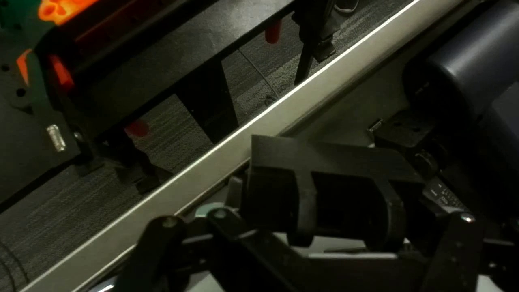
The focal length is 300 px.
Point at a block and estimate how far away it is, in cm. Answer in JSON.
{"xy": [324, 155], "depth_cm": 13.8}
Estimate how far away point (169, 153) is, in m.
1.068
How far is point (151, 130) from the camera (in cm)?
108.6
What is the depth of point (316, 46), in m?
0.301
